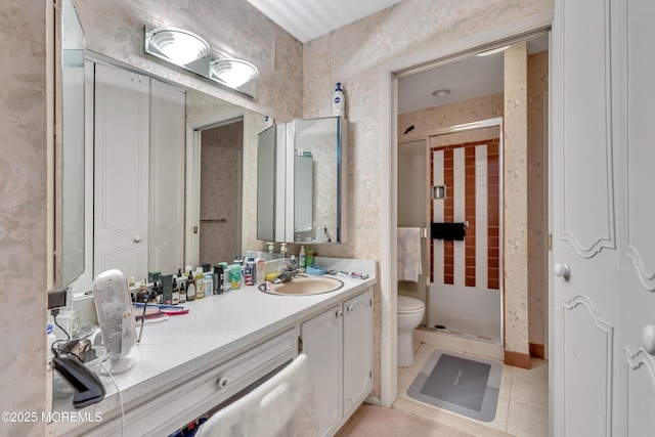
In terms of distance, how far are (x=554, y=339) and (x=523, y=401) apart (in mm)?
865

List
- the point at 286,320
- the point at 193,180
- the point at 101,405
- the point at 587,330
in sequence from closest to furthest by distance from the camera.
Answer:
the point at 101,405 → the point at 587,330 → the point at 286,320 → the point at 193,180

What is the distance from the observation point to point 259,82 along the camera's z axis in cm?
183

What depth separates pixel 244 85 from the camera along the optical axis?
1710 mm

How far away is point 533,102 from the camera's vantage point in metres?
2.36

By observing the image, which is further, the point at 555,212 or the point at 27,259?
the point at 555,212

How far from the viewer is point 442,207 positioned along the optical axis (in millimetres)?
3373

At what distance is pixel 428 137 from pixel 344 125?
1588 millimetres

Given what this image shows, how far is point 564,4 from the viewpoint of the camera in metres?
1.02

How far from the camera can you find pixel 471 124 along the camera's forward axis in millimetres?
2816

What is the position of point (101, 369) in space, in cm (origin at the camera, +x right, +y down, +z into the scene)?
(-55, 37, 71)

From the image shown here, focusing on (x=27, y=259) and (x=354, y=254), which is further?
(x=354, y=254)

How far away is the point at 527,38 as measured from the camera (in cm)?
143

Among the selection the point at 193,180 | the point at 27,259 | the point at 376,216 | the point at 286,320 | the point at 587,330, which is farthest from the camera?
the point at 376,216

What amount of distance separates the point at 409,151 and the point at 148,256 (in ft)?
8.91

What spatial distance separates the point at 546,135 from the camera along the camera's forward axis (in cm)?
229

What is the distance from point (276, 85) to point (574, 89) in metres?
1.60

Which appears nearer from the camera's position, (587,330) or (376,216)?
(587,330)

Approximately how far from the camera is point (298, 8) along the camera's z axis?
1819 mm

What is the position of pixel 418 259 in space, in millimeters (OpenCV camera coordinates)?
(871, 394, 2799)

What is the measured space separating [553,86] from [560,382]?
1.21 m

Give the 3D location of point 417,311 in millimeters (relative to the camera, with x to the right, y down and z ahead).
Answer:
(724, 753, 2352)

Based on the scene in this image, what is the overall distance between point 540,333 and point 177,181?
9.31 ft
